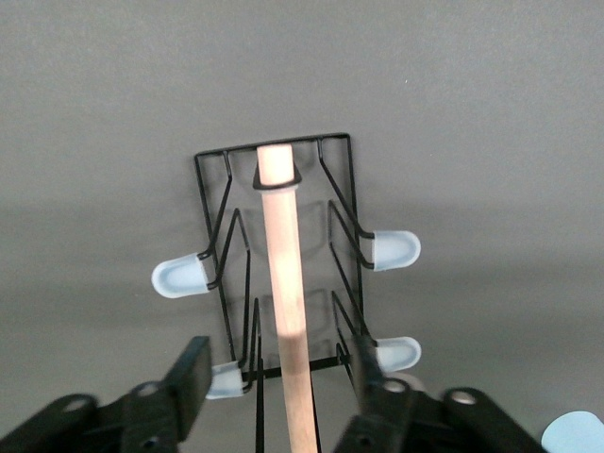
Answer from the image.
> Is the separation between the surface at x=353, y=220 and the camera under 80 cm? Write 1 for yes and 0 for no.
1
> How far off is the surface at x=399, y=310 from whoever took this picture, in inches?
14.5 in
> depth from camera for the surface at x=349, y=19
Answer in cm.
29.0 cm
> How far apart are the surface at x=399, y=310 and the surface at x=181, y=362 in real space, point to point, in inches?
10.9 in
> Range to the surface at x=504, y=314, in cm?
38.1 cm
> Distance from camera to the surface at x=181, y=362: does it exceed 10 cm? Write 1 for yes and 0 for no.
1
